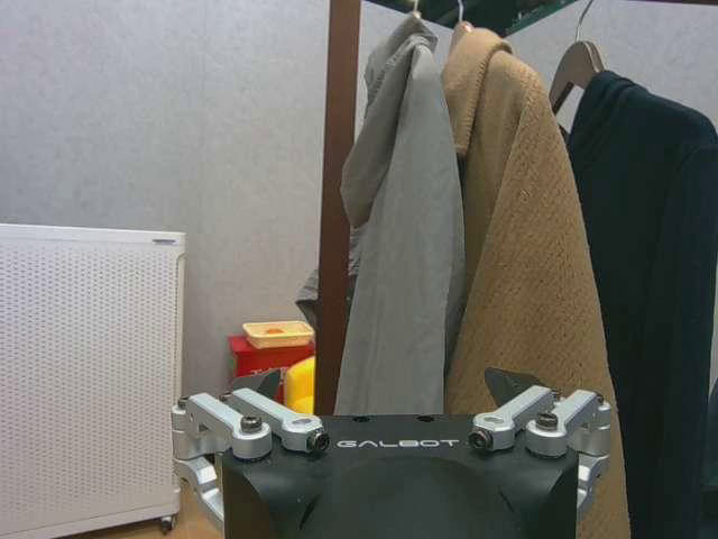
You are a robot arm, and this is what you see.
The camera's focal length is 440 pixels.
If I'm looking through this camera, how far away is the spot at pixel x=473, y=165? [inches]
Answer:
It's about 17.5 inches away.
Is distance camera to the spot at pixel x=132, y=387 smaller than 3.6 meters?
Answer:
yes
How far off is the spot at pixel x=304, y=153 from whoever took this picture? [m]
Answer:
It's about 2.037 meters away.
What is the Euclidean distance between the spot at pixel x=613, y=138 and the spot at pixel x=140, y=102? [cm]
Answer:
I get 177.5 centimeters.
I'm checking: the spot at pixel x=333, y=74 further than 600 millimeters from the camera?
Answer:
no
